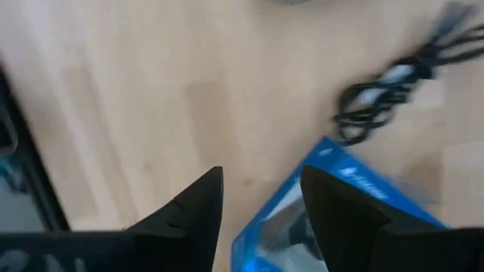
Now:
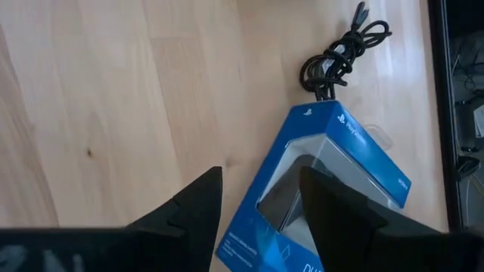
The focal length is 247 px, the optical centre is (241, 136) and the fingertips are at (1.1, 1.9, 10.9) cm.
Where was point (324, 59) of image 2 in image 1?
[367, 89]
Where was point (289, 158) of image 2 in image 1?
[295, 192]
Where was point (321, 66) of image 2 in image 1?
[362, 97]
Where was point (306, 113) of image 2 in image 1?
[324, 152]
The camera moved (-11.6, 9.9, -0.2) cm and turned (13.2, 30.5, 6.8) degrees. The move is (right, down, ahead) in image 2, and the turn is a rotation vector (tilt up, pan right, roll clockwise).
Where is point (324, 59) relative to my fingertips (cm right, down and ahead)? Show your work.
Match in image 1: (367, 89)
Lens distortion: small
Corrected for the turn = (367, 89) rotated by (-13.2, -30.5, -6.8) degrees = (223, 144)
Shift in x = 223 - 324 = -101 px
Pixels from centre = 223 - 241 = -18 px
Depth = (focal length × move right - pixels from centre × move ahead) / shift = (247 × (-11.6) - (-18) × (-0.2)) / (-101) = (-2865.2 - 3.6) / (-101) = -2868.8 / (-101) = 28.4 cm
Right of the camera ≈ 9.5 cm
Down from the camera ≈ -9.0 cm
Offset = (right, down, depth) - fingertips = (9.5, -9.0, 28.4) - (1.1, 1.9, 10.9) = (8.4, -10.9, 17.5) cm
Between the fingers? no
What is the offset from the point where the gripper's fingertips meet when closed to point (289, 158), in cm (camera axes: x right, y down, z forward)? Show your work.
Match in image 1: (295, 192)
Lens distortion: small
Corrected for the turn = (295, 192) rotated by (-13.2, -30.5, -6.8) degrees = (169, 260)
Shift in x = 169 - 289 = -120 px
Pixels from centre = 169 - 241 = -72 px
Depth = (focal length × move right - pixels from centre × move ahead) / shift = (247 × (-11.6) - (-72) × (-0.2)) / (-120) = (-2865.2 - 14.4) / (-120) = -2879.6 / (-120) = 24.0 cm
Right of the camera = (x - centre x) × depth / focal length = (289 - 241) × 24.0 / 247 = 4.7 cm
Down from the camera = (y - centre y) × depth / focal length = (158 - 136) × 24.0 / 247 = 2.1 cm
Offset = (right, down, depth) - fingertips = (4.7, 2.1, 24.0) - (1.1, 1.9, 10.9) = (3.6, 0.2, 13.1) cm
Between the fingers? no
